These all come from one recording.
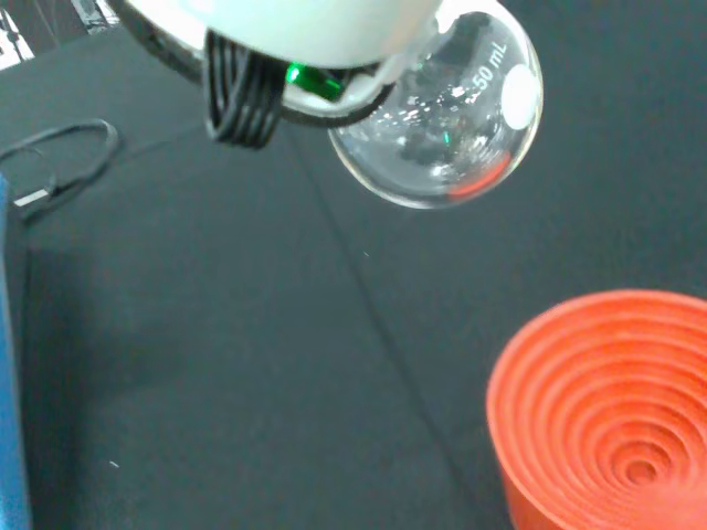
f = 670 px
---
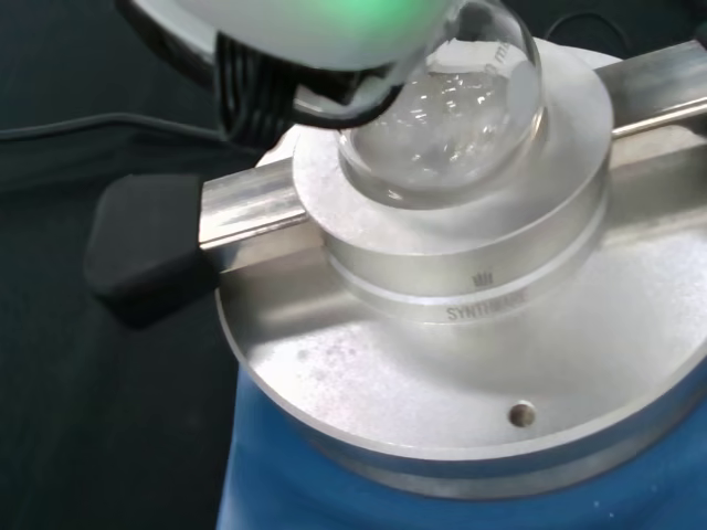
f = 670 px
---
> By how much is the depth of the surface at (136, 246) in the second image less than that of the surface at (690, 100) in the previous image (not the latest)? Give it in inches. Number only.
9.5
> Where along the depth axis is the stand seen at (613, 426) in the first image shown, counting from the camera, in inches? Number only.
9.6
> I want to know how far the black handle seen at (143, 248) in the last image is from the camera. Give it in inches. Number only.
6.7
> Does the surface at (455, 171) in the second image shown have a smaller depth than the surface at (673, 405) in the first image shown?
Yes
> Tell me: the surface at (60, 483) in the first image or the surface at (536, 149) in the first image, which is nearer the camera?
surface at (60, 483) in the first image
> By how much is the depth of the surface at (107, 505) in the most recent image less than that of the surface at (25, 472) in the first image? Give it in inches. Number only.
1.9
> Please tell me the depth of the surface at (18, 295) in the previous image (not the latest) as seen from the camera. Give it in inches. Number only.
16.1
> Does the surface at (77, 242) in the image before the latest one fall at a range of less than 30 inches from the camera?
Yes
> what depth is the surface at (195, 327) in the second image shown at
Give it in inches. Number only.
12.1
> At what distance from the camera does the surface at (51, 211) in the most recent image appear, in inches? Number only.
15.1
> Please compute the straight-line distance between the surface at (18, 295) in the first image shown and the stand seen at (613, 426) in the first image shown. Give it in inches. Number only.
13.3
